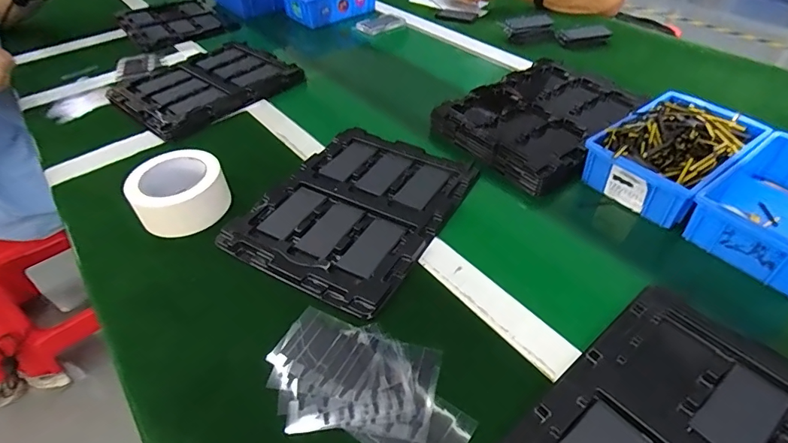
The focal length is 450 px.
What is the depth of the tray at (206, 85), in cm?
80.6
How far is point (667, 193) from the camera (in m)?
0.54
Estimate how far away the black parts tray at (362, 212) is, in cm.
56.5
